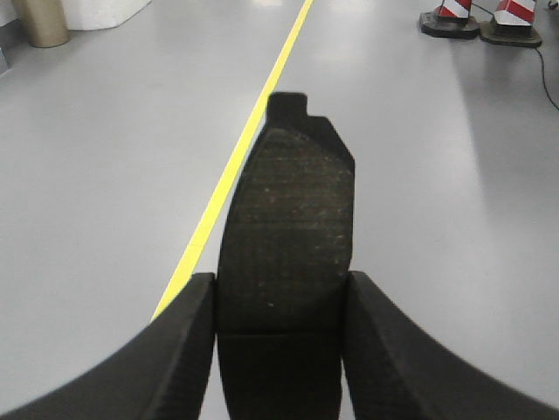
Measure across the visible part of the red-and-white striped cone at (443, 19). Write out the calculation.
Actual span ≈ 36.7 cm
Edges: (420, 19), (474, 19)
Span in pixels = 474 − 420 = 54 px
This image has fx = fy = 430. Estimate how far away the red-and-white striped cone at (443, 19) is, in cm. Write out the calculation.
Distance from the camera = focal length × actual span / span in pixels = 430 × 36.7 / 54 = 292.2 cm
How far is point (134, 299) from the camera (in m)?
1.056
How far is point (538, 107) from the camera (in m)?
2.231
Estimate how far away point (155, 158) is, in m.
1.837
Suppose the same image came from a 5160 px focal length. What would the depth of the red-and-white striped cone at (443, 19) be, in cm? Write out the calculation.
Distance from the camera = focal length × actual span / span in pixels = 5160 × 36.7 / 54 = 3506.9 cm
